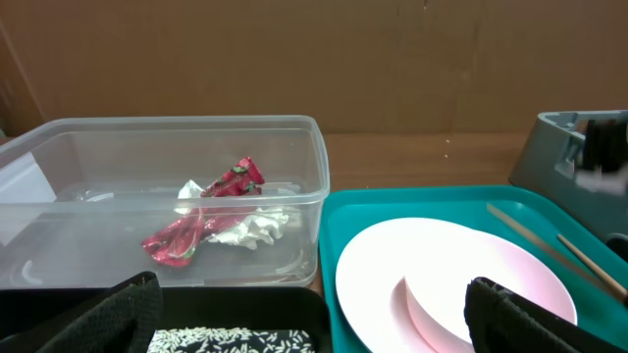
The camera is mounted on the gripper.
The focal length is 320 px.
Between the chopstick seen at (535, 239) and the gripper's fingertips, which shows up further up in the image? The chopstick seen at (535, 239).
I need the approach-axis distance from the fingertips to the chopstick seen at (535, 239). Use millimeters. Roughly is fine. 223 millimeters.
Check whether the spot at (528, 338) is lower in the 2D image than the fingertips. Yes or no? Yes.
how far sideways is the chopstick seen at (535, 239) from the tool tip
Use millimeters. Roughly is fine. Right: 252 millimeters.
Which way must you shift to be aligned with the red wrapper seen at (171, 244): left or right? Left.
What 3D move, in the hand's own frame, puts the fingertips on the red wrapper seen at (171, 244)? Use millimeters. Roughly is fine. Left: 121 millimeters, down: 97 millimeters and forward: 144 millimeters.
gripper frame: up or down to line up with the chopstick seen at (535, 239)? Down.
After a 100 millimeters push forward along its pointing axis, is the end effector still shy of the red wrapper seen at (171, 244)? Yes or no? Yes.
